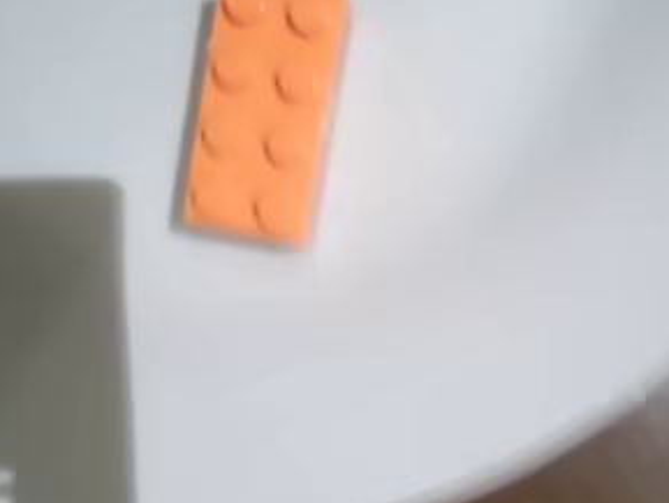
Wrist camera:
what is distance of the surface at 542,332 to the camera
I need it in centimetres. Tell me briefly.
About 10.4 cm from the camera.
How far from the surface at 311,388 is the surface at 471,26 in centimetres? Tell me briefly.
Around 5.9 cm.
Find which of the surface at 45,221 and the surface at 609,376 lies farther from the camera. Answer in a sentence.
The surface at 45,221 is further.
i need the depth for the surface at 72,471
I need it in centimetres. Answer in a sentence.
It's about 10.7 cm away.
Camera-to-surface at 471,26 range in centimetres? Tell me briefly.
Estimated at 12.9 cm.
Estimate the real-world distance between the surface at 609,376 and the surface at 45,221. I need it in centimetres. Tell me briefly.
Around 8.7 cm, point to point.
